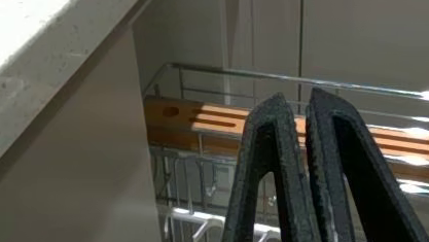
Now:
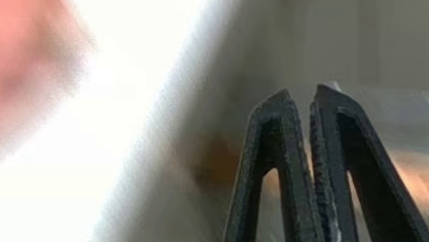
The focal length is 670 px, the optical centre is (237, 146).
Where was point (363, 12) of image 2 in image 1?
[301, 18]
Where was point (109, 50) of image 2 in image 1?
out of view
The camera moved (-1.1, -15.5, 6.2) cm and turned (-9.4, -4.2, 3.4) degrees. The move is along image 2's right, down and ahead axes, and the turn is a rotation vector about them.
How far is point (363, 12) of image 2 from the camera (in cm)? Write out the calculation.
Match in image 1: (301, 18)
Lens distortion: small
With the camera's turn undone = (301, 18) rotated by (9.4, 4.2, -3.4) degrees = (344, -108)
Shift in y = -108 - 12 = -120 px
Pixels from centre = -108 - 146 = -254 px
Depth = (focal length · move down - pixels from centre · move ahead) / shift = (670 · (-15.5) - (-254) · 6.2) / (-120) = (-10385 - (-1574.8)) / (-120) = -8810.2 / (-120) = 73.4 cm
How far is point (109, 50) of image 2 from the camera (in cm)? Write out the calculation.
Match in image 1: out of view, so can't triangulate
Estimated depth ≈ 33.0 cm
